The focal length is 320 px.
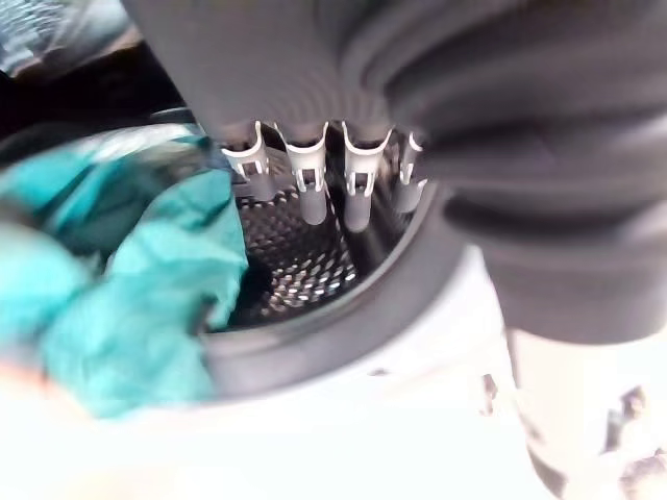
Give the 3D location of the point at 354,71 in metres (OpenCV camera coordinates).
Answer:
(0.003, -0.039, 0.064)

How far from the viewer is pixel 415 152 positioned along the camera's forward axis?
121mm

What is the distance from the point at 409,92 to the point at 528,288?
4.8 cm

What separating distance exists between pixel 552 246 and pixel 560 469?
13.2cm

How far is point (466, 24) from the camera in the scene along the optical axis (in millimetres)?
46

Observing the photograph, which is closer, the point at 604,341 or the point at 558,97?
the point at 558,97

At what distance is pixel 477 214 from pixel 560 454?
0.127 metres

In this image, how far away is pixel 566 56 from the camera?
0.140 feet

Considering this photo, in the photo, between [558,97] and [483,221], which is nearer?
[558,97]

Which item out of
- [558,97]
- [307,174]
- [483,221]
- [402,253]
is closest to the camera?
[558,97]

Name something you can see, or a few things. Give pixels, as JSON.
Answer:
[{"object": "dark door gasket", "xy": [334, 328]}]

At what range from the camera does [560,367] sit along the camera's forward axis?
0.086 meters

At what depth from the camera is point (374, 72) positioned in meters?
0.062

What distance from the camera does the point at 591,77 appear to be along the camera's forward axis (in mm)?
44

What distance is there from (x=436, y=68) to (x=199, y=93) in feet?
0.177

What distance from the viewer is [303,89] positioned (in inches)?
2.81

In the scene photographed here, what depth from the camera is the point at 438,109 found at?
60mm

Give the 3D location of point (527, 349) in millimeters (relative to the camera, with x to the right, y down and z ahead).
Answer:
(51, 22, 89)
